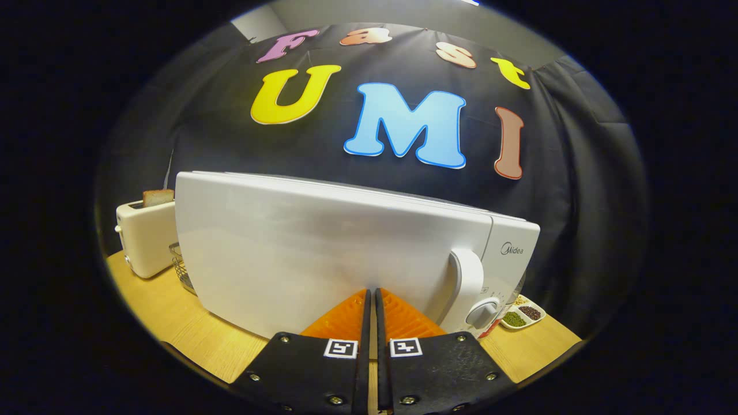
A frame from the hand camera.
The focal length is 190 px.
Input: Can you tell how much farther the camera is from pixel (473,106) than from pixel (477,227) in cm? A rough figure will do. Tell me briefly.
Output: Roughly 32 centimetres farther from the camera.
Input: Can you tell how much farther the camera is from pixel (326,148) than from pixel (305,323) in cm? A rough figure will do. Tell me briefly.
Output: Roughly 34 centimetres farther from the camera.
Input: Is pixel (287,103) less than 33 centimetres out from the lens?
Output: no
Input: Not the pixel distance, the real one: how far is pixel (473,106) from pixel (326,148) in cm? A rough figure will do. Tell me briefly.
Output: 49 centimetres
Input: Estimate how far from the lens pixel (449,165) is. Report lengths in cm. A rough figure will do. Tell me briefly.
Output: Close to 48 centimetres.
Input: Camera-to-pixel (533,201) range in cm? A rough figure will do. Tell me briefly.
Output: Approximately 49 centimetres.
